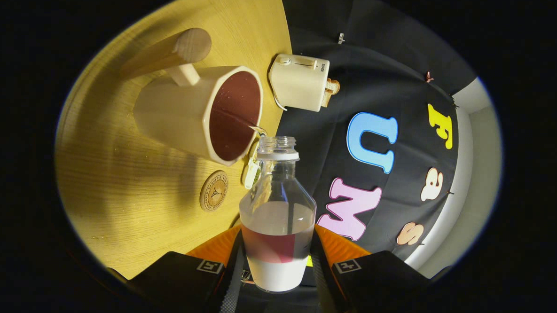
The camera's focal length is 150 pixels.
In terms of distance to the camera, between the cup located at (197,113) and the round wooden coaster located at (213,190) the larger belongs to the round wooden coaster.
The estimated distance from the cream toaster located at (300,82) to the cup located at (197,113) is thirty-six centimetres.
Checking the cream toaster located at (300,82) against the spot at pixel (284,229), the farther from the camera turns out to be the cream toaster located at (300,82).
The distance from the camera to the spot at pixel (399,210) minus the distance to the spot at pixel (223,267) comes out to fifty-six centimetres.
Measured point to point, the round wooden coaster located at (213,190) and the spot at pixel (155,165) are thirteen centimetres apart.
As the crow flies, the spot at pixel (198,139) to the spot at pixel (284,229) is eight centimetres.
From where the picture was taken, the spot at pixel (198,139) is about eight centimetres away.
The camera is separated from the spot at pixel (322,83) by thirty-four centimetres.
